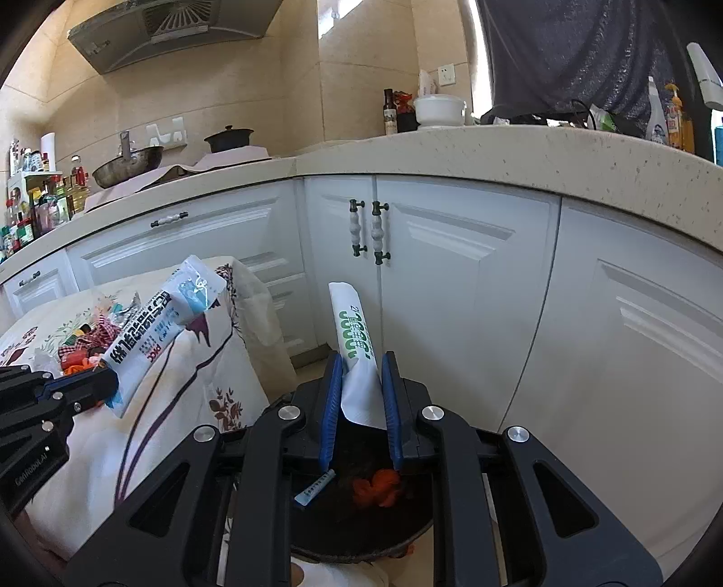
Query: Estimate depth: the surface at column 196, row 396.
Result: 21.9 centimeters
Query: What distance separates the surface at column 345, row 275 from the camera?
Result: 71.4 centimeters
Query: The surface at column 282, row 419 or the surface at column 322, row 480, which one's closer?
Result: the surface at column 282, row 419
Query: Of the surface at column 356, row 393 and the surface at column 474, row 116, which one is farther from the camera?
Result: the surface at column 474, row 116
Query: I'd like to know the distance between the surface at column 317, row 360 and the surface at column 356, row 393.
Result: 101.1 centimeters
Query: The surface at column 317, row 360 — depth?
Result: 107.5 centimeters
